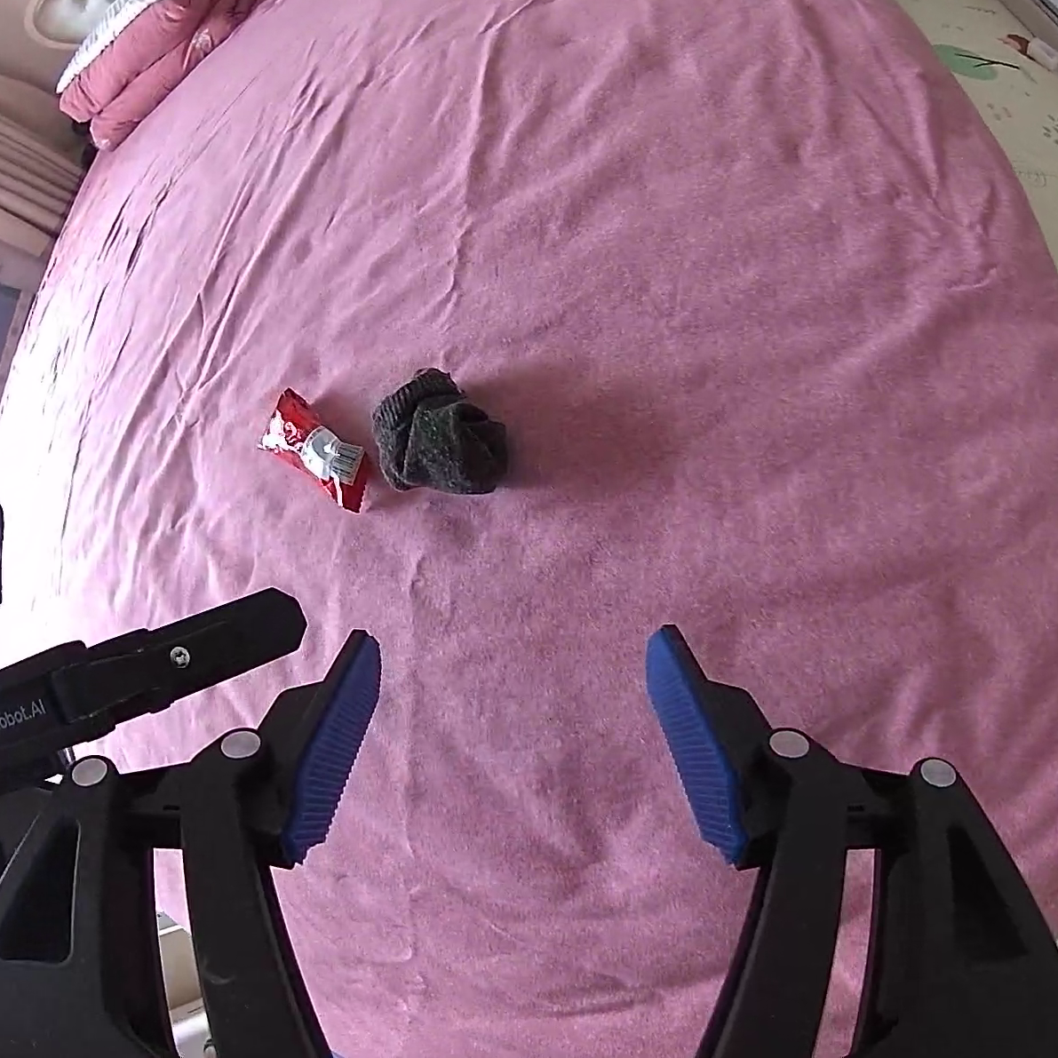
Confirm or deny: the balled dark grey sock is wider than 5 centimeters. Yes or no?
yes
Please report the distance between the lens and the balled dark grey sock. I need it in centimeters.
Measured from the camera, the balled dark grey sock is 24.3 centimeters away.
